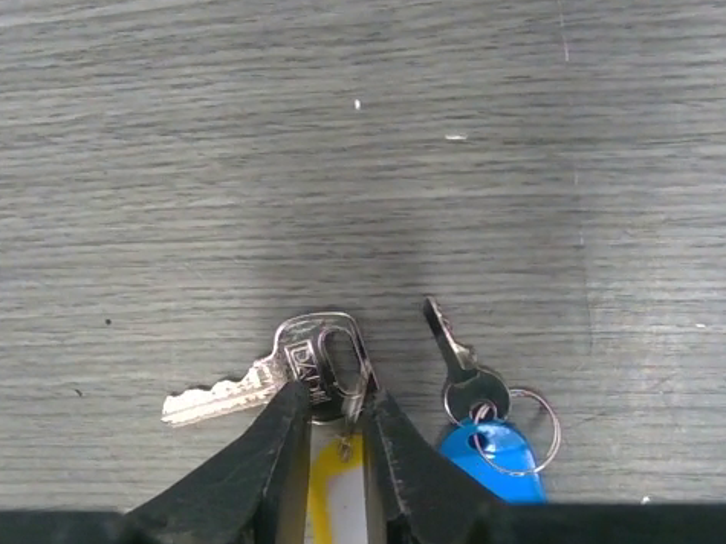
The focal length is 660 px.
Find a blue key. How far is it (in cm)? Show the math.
Position in the image: (502, 442)
Opposite edges: (459, 427), (543, 489)
Span in pixels = √((543 - 459)² + (489 - 427)²) = 104 px
Actual span ≈ 2.3 cm
Distance from the camera = focal length × actual span / span in pixels = 660 × 2.3 / 104 = 14.6 cm
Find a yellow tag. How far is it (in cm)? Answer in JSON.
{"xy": [335, 495], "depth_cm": 15.4}
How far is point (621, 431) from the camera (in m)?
0.146
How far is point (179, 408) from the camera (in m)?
0.159
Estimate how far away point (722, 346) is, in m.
0.139
